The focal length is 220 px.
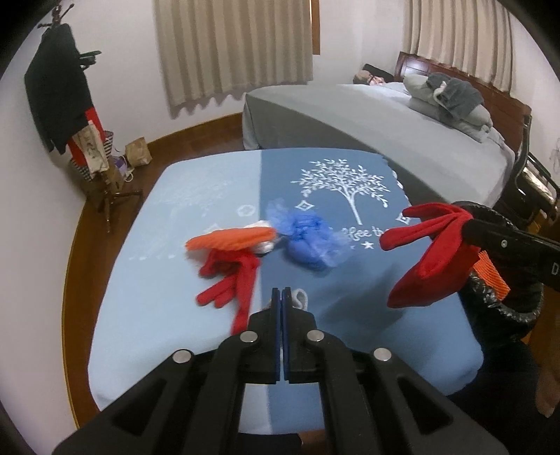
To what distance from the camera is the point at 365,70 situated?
81.09 inches

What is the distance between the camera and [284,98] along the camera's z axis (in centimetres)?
117.3

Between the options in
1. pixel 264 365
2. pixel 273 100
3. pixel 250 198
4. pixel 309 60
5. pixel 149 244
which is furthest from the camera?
pixel 309 60

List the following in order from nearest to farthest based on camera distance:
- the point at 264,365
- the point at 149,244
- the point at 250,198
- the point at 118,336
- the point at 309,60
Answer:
the point at 264,365 < the point at 118,336 < the point at 149,244 < the point at 250,198 < the point at 309,60

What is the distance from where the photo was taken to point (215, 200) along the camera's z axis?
0.41 m

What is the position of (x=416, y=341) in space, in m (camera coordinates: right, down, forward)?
(0.178, 0.134, 0.214)

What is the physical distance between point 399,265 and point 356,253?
72 millimetres

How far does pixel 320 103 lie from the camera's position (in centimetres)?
105.8

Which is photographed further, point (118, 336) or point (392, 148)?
point (392, 148)

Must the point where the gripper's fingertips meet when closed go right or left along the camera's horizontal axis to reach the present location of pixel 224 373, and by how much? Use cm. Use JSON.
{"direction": "left", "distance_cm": 1.8}

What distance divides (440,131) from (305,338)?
4.702 feet

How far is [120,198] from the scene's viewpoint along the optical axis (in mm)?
1352

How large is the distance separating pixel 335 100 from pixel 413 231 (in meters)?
1.31

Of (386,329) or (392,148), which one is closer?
(386,329)

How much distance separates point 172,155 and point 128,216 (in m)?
0.88

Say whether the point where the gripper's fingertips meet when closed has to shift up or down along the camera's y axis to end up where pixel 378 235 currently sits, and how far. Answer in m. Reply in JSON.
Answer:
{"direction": "up", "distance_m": 0.040}

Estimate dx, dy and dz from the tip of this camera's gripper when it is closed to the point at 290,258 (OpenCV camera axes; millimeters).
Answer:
(15, -5, 180)

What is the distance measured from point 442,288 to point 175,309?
30.4 cm

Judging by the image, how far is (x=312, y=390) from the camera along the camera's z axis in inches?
7.53

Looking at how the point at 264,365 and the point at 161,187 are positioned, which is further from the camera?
the point at 161,187

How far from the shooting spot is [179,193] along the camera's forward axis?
17.07 inches

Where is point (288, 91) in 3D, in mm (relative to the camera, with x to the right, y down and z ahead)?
(59, -1030, 1257)

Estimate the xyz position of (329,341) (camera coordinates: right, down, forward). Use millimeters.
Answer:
(19, 40, 74)

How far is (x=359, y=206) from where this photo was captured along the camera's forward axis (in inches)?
14.93

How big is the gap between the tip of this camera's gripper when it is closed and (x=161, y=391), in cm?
9.1

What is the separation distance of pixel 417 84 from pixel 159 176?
2218 millimetres

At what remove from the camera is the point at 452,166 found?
1.915ft
